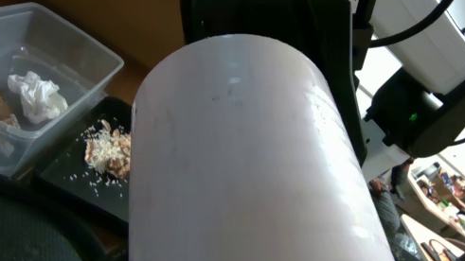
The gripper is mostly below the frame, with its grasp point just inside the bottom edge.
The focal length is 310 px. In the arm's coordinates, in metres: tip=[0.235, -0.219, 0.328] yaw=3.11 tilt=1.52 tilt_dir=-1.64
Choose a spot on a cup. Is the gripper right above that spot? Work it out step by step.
Cup: pixel (258, 178)
Going straight down, the gripper lands at: (255, 249)
Gap right in the picture ≈ -0.022 m
Gap up in the picture ≈ -0.013 m (as if seen from straight overhead; perspective puts the point's pixel above the landing spot)
Picture right, in the arm's axes = (cos(yaw), sin(yaw)) = (cos(3.11), sin(3.11)) = (-1.000, 0.032)
Picture up, in the arm's axes = (-sin(yaw), cos(yaw)) = (-0.032, -1.000)
Move = gap right × picture right + gap up × picture up = -0.022 × (-1.000, 0.032) + (-0.013) × (-0.032, -1.000) = (0.022, 0.012) m
Target = tip + move = (0.235, -0.219) + (0.022, 0.012) = (0.257, -0.207) m
Length of the move = √(0.022² + 0.012²) = 0.025 m
Lined up (within 0.02 m)? 0.025 ≥ 0.02, so no
